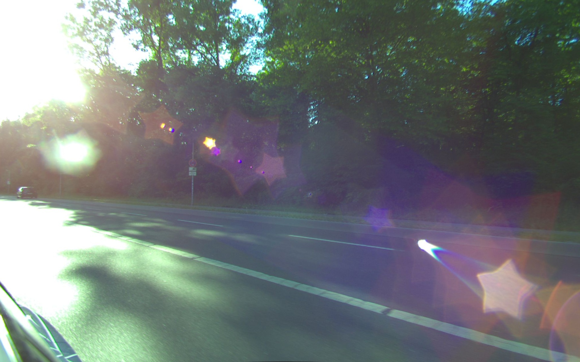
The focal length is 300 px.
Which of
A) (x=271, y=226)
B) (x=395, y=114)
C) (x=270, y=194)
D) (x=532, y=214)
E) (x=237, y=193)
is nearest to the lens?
(x=271, y=226)

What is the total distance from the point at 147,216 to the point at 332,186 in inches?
409

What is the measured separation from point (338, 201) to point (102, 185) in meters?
32.7

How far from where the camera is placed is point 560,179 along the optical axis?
1433 cm

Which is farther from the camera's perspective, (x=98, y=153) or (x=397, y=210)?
(x=98, y=153)

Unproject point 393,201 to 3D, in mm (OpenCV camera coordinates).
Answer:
(6066, 1159, 16936)

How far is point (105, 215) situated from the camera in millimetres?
15397

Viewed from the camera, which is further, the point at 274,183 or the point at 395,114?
the point at 274,183

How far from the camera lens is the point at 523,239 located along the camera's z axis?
7.40m

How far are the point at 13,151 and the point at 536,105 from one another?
3833 inches

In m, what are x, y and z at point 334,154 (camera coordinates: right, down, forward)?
(3.58, -1.78, 22.12)

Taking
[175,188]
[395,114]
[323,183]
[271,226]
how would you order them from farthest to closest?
[175,188]
[323,183]
[395,114]
[271,226]

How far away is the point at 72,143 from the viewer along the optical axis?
39.3m

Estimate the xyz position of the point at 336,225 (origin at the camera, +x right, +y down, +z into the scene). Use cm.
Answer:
(173, 151, 1026)

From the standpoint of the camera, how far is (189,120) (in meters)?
23.2

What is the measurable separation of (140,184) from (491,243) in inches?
1478

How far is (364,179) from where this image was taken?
16.8 meters

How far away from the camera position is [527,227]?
10454mm

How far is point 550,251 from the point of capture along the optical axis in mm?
6019

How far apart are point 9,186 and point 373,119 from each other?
8643 cm

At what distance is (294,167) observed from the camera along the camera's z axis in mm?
20035

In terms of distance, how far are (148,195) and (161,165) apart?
12.4ft

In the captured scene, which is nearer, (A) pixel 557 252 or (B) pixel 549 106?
(A) pixel 557 252
